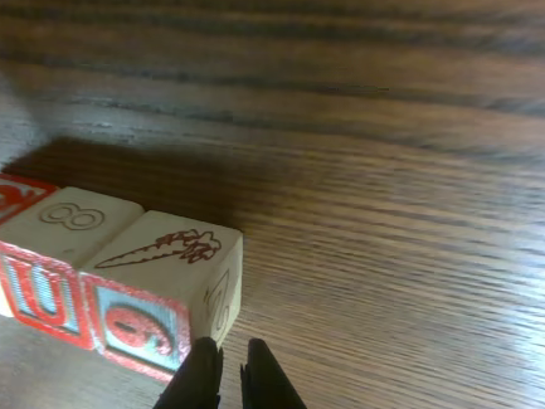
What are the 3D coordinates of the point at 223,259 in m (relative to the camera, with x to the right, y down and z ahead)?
(-0.012, 0.013, 0.097)

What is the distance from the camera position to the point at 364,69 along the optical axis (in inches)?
3.18

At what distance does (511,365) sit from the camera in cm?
10.0

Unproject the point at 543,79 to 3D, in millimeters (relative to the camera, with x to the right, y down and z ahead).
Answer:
(45, -21, 74)

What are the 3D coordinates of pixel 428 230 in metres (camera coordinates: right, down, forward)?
(0.033, 0.006, 0.092)

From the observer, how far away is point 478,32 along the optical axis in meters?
0.073

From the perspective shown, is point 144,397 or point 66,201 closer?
point 66,201

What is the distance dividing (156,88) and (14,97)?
1.98 inches

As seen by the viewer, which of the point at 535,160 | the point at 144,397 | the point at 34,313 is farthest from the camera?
the point at 144,397

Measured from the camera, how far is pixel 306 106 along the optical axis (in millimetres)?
87

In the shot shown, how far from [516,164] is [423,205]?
1.8cm

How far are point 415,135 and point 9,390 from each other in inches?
9.58

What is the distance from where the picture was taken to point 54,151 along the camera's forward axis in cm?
11.6

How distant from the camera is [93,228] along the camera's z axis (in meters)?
0.102

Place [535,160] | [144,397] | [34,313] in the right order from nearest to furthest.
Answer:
[535,160], [34,313], [144,397]

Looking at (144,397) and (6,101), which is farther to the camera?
(144,397)

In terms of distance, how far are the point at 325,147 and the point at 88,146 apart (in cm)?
6.7

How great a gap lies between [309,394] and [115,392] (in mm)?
92

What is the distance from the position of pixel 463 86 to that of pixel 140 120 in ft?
0.238

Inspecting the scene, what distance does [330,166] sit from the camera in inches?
3.61

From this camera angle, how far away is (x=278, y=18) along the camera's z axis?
0.081 metres

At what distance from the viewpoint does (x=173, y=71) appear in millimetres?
93

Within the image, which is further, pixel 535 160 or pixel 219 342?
pixel 219 342
